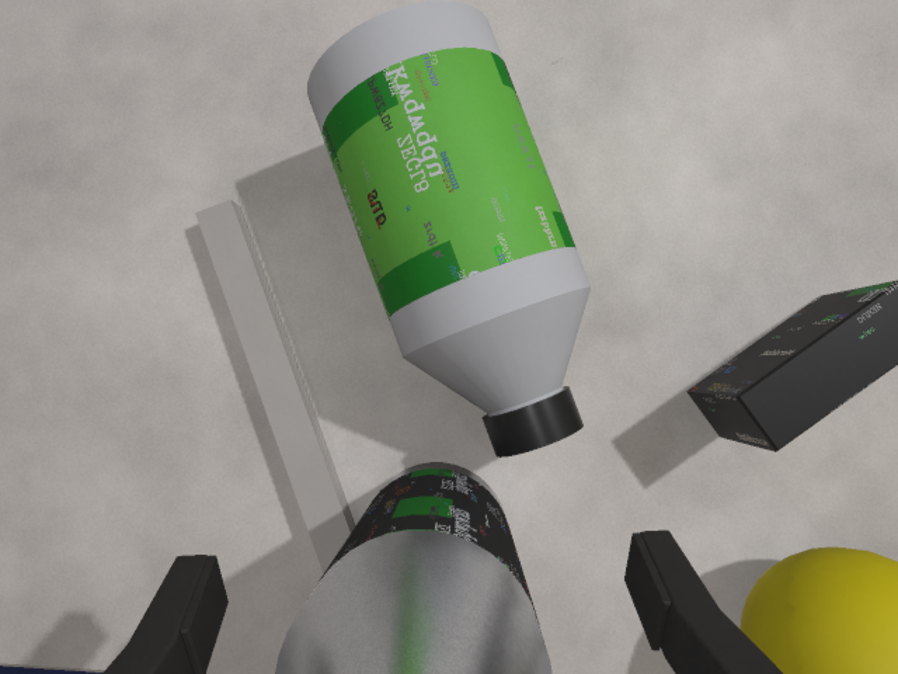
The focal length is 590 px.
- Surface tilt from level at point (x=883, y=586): 62°
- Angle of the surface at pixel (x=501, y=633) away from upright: 24°
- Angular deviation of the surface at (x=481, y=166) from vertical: 73°
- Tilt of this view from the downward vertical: 3°
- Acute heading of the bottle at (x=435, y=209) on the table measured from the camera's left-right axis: 70°
